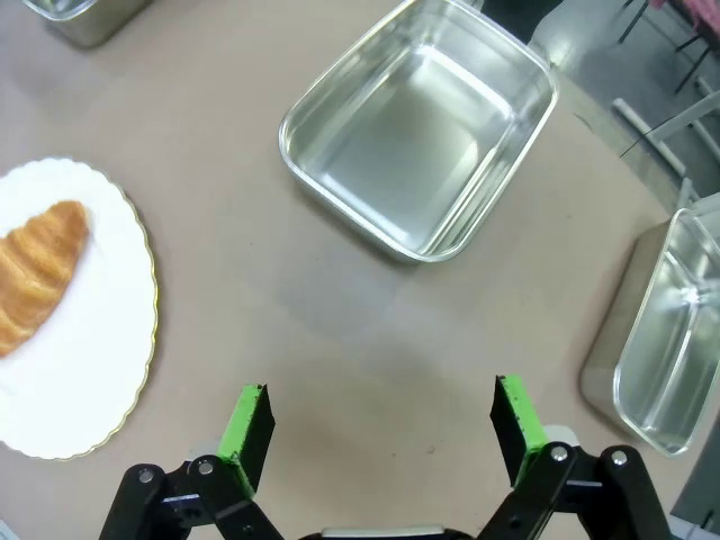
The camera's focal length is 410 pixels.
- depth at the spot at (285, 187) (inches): 10.7
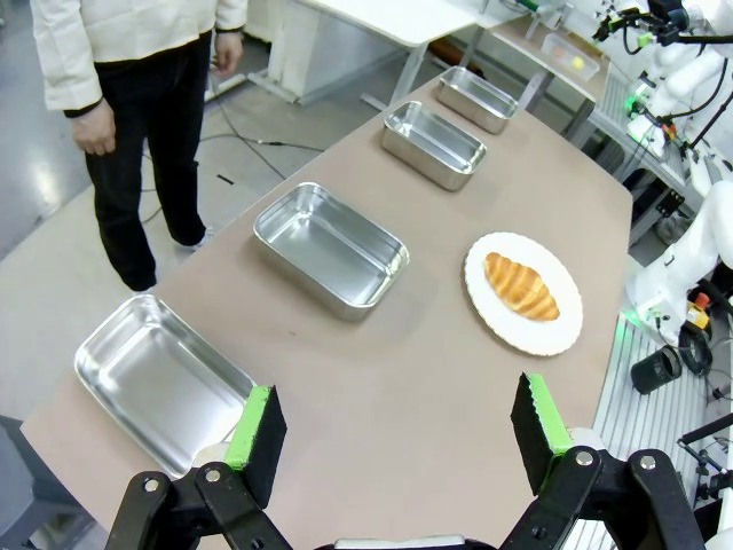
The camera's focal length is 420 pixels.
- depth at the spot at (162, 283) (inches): 18.7
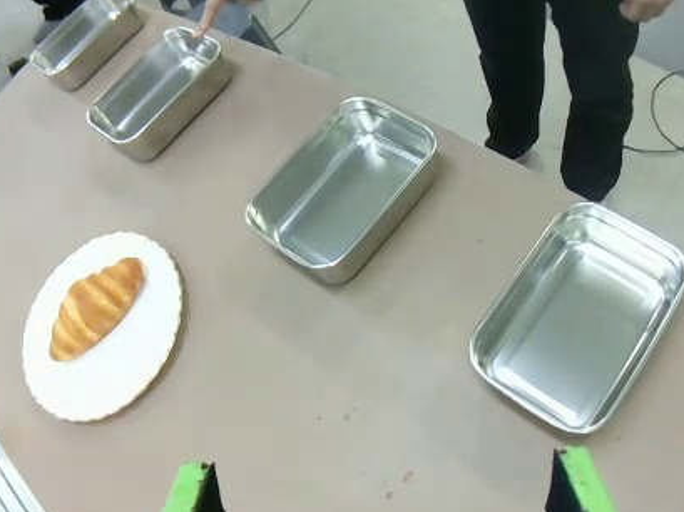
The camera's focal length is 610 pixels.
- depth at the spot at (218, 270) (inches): 25.2
